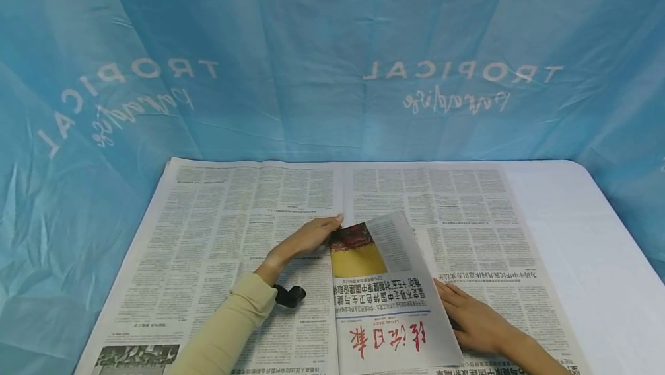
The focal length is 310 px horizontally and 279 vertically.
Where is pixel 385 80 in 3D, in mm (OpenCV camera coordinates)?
(100, -223, 597)

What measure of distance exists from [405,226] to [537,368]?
0.271 metres

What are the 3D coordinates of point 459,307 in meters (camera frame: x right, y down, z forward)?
(0.205, 0.215, 0.477)

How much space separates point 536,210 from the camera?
643 mm

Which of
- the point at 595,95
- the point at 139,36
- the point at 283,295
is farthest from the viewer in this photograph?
the point at 595,95

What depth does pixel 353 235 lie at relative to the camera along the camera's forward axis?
1.845 feet

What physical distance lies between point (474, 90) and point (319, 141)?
1.114 ft

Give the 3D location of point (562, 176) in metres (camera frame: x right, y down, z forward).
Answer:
(0.555, -0.031, 0.710)

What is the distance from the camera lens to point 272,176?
71.7 centimetres

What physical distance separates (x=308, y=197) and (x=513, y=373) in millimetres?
498

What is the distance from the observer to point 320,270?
57.0 cm

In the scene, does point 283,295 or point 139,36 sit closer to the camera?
point 283,295

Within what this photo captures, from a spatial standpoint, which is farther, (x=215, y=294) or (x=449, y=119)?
(x=449, y=119)

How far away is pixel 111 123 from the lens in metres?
0.585

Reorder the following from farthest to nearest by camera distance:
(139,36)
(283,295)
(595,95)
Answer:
1. (595,95)
2. (139,36)
3. (283,295)

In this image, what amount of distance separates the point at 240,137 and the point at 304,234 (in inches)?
12.24

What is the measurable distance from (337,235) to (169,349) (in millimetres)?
332

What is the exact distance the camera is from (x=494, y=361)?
0.454 metres

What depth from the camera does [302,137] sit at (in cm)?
69.6

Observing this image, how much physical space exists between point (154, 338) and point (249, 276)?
210 mm

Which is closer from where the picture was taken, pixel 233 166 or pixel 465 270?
pixel 465 270

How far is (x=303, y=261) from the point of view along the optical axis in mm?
589

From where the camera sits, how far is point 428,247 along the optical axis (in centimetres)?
58.6
